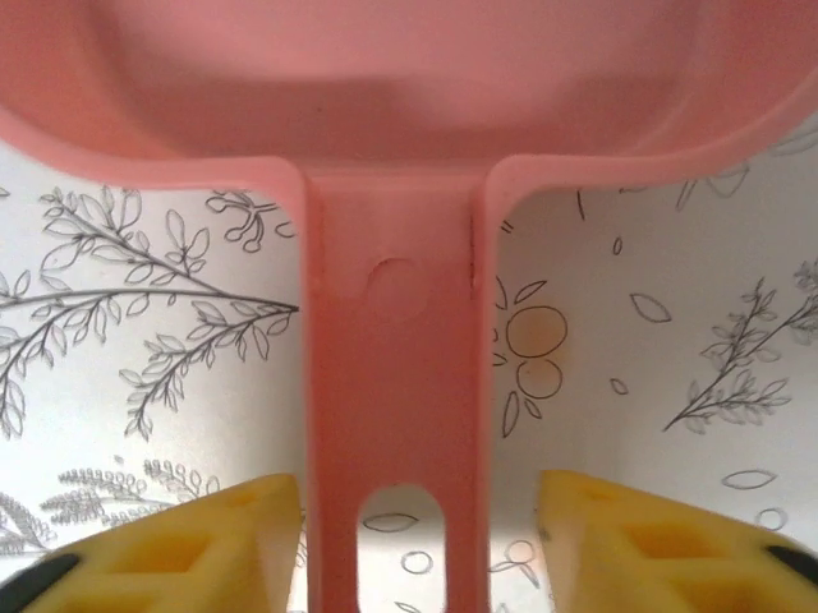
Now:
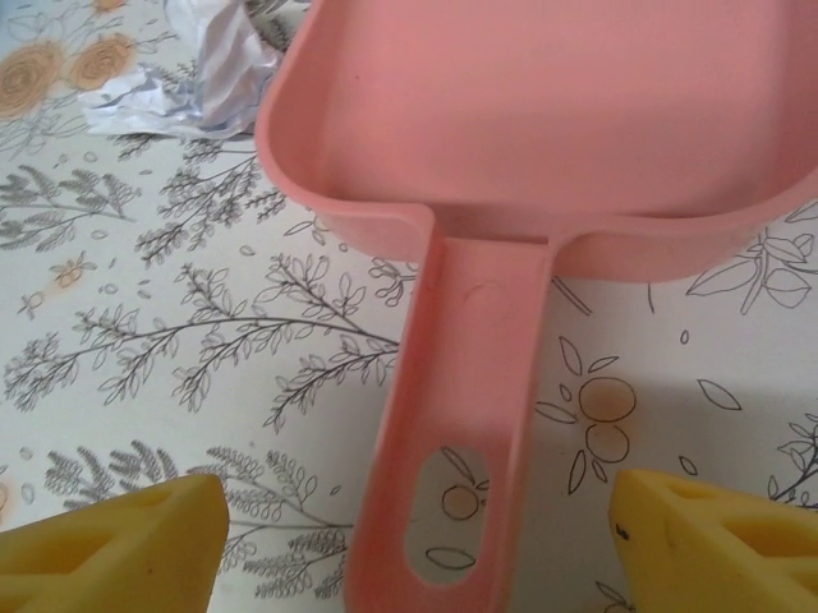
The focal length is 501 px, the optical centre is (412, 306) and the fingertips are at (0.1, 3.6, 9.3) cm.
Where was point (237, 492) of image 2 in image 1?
[120, 513]
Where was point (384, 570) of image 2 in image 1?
out of view
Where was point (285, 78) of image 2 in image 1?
out of view
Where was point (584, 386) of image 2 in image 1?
[511, 320]
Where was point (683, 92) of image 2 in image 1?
out of view
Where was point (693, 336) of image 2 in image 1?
[626, 244]
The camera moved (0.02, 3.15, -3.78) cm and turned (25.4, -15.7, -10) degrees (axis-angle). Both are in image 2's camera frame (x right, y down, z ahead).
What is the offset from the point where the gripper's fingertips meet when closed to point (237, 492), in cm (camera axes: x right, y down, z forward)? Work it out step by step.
Same point in image 1: (120, 513)
Lens distortion: small
With the camera's turn undone = (120, 513) rotated by (-25.4, 15.7, 10) degrees = (170, 734)
Parallax in y = 734 - 492 = 242 px
Pixels from centre = 734 - 306 = 428 px
Depth = (focal length * move down - pixels from centre * move ahead) / parallax = (501 * 3.15 - 428 * (-3.78)) / 242 = (1578.15 - (-1617.84)) / 242 = 3195.99 / 242 = 13.2 cm
Right of the camera = (x - centre x) * depth / focal length = (237 - 412) * 13.2 / 501 = -4.6 cm
Down from the camera = (y - centre y) * depth / focal length = (492 - 306) * 13.2 / 501 = 4.9 cm
Offset = (right, down, depth) - fingertips = (-4.6, 4.9, 13.2) - (0.1, 3.6, 9.3) = (-4.7, 1.3, 3.9) cm
Between the fingers? no
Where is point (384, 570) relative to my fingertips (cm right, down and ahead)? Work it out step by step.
Same point in image 1: out of view, so can't triangulate
Depth by eye: about 9.3 cm
Right of the camera = (x - centre x) * depth / focal length = (384 - 412) * 9.3 / 501 = -0.5 cm
Down from the camera = (y - centre y) * depth / focal length = (570 - 306) * 9.3 / 501 = 4.9 cm
Offset = (right, down, depth) - fingertips = (-0.5, 4.9, 9.3) - (0.1, 3.6, 9.3) = (-0.6, 1.3, 0.0) cm
Between the fingers? maybe
